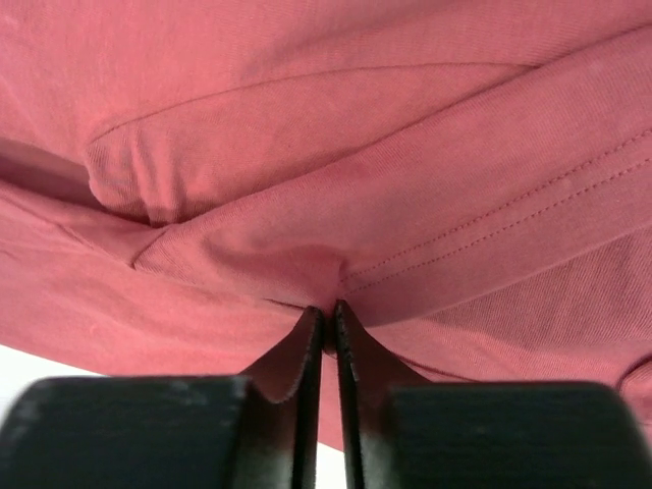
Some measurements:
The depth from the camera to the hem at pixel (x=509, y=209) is 0.120 metres.
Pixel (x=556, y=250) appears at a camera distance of 0.118 metres.
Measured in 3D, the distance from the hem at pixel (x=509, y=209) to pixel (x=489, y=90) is 0.035 metres.
